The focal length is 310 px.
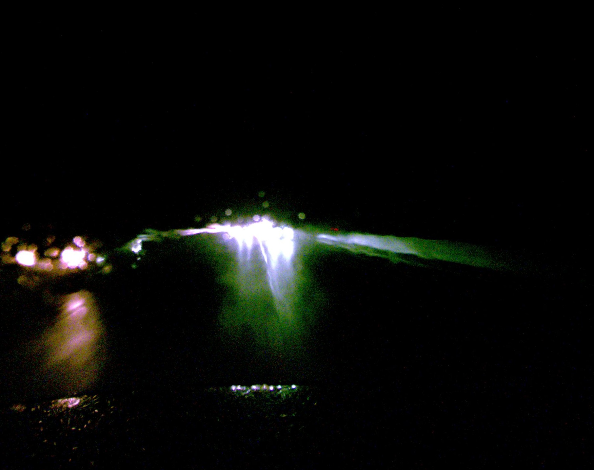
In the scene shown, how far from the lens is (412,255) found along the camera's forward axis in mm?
11825

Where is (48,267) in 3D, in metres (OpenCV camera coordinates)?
(-6.55, 0.87, 7.29)

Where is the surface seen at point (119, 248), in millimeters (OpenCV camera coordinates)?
(-6090, 476, 9848)

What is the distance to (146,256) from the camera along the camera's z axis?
54.7ft

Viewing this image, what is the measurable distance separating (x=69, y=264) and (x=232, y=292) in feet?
15.2

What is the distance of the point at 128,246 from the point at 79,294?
3433 mm

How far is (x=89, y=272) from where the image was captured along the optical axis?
7978mm

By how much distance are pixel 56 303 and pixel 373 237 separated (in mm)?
13101

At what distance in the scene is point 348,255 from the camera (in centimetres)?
1520

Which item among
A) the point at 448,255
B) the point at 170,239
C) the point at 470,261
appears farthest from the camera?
the point at 170,239

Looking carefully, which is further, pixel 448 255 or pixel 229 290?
pixel 448 255

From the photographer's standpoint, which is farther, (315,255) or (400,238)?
(315,255)

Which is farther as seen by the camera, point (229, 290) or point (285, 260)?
point (285, 260)

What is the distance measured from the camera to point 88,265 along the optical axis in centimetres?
790

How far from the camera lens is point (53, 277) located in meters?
7.29

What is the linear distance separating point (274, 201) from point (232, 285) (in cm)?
529

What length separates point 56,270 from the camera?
737cm

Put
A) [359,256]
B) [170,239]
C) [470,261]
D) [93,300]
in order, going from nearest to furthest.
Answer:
[93,300] < [470,261] < [359,256] < [170,239]

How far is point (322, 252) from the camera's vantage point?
1718 cm

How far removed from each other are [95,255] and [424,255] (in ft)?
34.2

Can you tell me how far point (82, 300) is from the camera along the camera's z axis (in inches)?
274

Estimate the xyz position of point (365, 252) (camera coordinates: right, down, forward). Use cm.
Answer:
(335, 85, 1605)

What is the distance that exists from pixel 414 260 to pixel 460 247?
2.42m
